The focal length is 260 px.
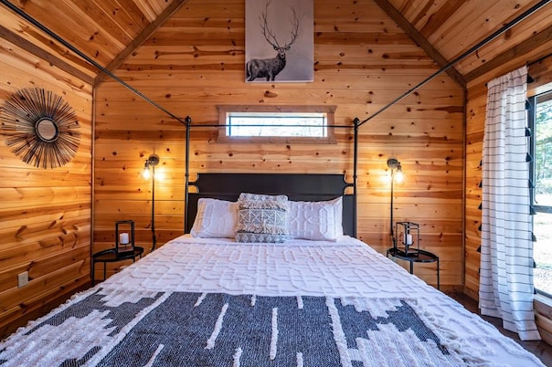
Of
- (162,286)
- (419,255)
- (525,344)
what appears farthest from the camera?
(419,255)

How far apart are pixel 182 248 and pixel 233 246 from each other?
15.3 inches

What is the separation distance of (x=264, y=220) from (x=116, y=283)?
1.20 metres

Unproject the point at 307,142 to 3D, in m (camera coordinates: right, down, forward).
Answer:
(0.35, -0.45, 2.93)

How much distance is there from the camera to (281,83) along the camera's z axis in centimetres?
295

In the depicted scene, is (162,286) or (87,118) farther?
(87,118)

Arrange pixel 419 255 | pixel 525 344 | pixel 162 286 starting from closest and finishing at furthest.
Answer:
1. pixel 162 286
2. pixel 525 344
3. pixel 419 255

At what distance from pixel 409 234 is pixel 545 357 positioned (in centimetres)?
124

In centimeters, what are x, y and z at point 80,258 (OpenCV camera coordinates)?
(-210, 81, 280)

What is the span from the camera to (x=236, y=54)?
2969 millimetres

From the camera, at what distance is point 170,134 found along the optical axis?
2.97 m

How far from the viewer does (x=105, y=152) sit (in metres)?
2.97

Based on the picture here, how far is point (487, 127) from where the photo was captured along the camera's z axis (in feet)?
7.85

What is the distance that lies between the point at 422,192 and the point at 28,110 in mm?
3848

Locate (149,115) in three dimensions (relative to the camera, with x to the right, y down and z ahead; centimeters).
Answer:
(-144, -78, 297)

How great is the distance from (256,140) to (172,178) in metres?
1.05

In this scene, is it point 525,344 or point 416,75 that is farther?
point 416,75

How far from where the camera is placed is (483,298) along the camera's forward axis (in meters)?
2.37

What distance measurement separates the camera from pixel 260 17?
2.93m

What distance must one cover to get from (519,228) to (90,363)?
2.81m

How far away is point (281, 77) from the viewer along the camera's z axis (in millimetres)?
2924

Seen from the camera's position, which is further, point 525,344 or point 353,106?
point 353,106

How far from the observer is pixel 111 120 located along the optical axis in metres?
2.97
